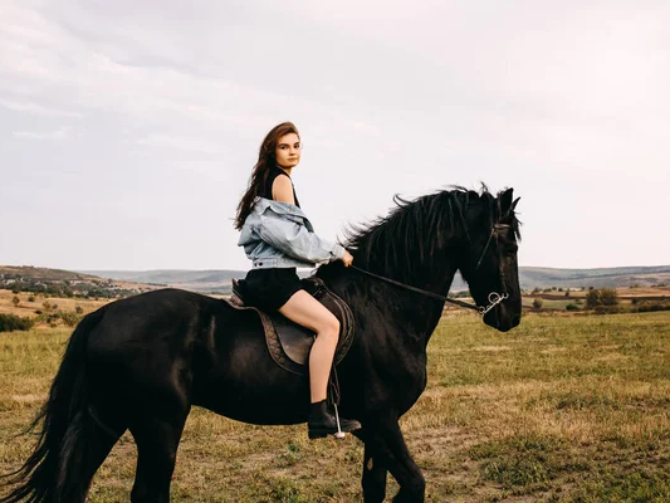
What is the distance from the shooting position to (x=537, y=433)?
838 cm

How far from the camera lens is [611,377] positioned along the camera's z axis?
14.8 metres

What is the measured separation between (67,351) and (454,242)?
10.1 feet

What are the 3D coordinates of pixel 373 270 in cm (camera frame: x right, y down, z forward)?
(32, 16, 476)

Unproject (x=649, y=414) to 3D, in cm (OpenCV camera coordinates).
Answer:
(534, 277, 984)

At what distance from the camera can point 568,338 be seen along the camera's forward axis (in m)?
27.5

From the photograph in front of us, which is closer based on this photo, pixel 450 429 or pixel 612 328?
pixel 450 429

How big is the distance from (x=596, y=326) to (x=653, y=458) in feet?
98.4

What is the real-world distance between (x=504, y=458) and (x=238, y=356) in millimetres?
4669

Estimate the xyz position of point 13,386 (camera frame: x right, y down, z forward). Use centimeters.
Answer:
(-806, 339, 1464)

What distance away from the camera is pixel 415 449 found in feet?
26.5

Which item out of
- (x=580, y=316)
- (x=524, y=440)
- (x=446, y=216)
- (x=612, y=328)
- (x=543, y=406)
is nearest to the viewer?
(x=446, y=216)

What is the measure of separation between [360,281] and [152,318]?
63.8 inches

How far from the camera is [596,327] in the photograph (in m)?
33.8

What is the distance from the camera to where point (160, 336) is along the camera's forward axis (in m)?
4.05

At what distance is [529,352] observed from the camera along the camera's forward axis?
2190 cm

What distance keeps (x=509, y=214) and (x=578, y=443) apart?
474 centimetres

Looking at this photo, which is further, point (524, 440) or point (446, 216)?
point (524, 440)

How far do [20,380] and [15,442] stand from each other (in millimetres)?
7526

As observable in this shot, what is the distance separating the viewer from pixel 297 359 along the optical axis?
4.28 m

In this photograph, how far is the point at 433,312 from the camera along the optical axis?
4.76 meters

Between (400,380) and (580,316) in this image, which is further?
(580,316)

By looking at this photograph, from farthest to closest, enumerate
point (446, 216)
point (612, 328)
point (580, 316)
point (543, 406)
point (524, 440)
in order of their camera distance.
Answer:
point (580, 316) > point (612, 328) > point (543, 406) > point (524, 440) > point (446, 216)
